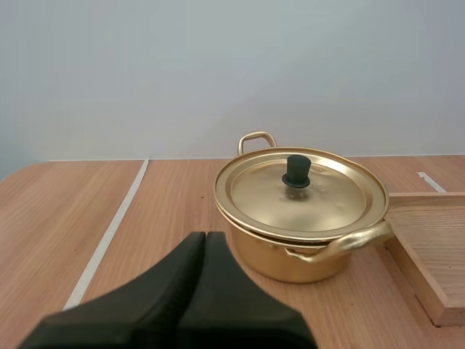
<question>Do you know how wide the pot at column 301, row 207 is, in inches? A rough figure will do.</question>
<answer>~6 inches.</answer>
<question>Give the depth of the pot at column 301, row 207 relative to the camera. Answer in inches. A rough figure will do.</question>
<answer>~10 inches.</answer>
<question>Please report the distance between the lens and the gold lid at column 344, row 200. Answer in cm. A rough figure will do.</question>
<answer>~26 centimetres.</answer>
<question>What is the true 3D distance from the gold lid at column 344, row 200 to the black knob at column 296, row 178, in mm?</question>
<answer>~49 millimetres.</answer>
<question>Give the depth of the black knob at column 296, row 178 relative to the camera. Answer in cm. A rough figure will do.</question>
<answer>~27 centimetres.</answer>
